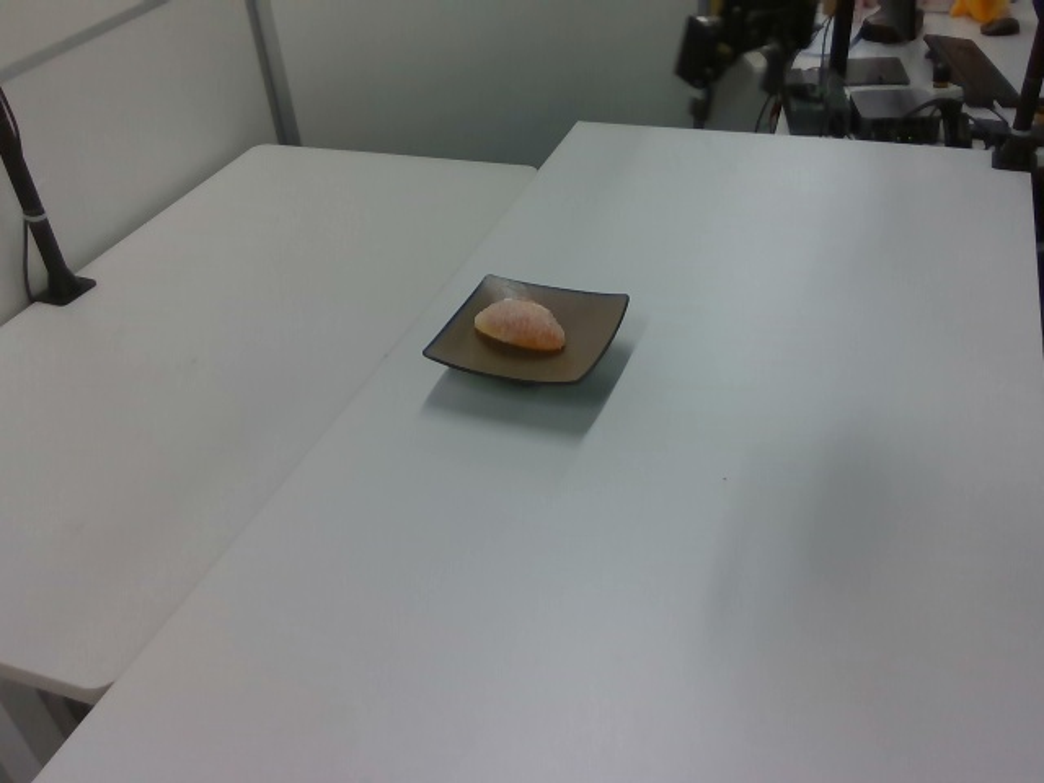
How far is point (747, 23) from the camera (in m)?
0.913
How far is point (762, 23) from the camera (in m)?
0.923
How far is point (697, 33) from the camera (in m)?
0.900
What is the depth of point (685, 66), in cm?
93.4
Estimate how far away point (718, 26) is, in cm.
90.5
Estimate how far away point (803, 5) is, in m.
0.945
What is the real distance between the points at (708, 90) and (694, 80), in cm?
3.0
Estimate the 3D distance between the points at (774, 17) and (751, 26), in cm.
3.1
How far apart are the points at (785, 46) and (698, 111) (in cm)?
10.1
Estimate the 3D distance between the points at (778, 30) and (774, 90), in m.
0.083
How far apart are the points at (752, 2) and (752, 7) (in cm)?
0.4
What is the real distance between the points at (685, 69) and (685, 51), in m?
0.018
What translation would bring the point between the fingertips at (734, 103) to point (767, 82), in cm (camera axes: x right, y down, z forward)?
3.5, -2.5, 1.1
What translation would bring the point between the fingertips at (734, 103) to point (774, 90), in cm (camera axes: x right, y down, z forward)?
4.1, -1.5, 0.7
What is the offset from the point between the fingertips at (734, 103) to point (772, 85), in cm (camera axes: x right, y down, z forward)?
3.9, -2.0, 0.6
